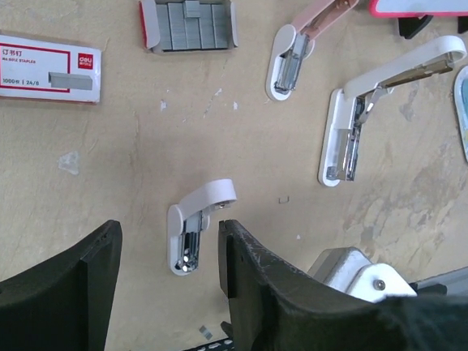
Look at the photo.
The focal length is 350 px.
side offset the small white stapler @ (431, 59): right: 20.6 cm
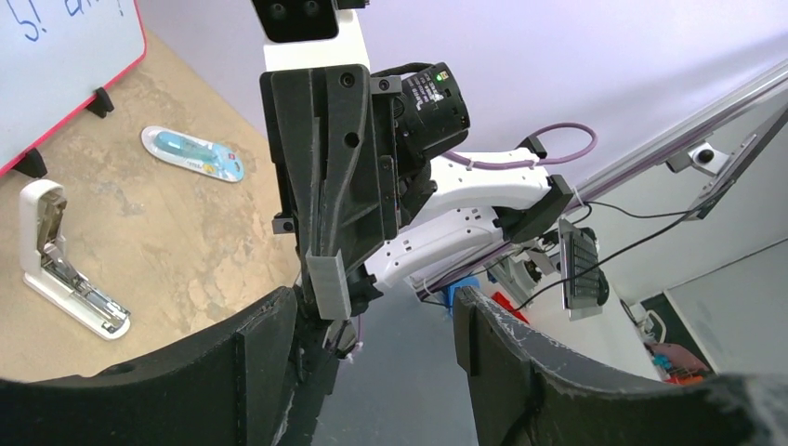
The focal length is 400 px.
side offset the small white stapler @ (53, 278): left: 32.4 cm
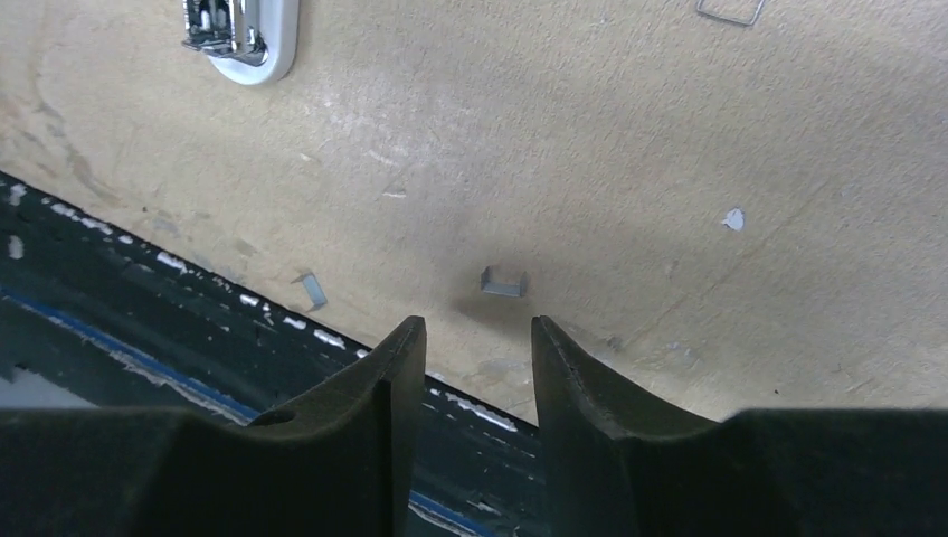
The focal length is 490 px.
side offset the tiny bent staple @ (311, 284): left: 6.2 cm
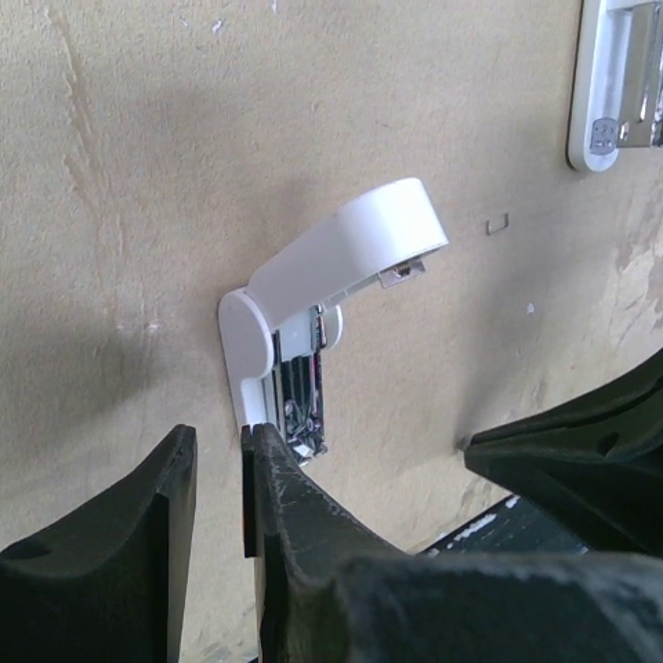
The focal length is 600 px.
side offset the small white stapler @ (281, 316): right: 1.3 cm
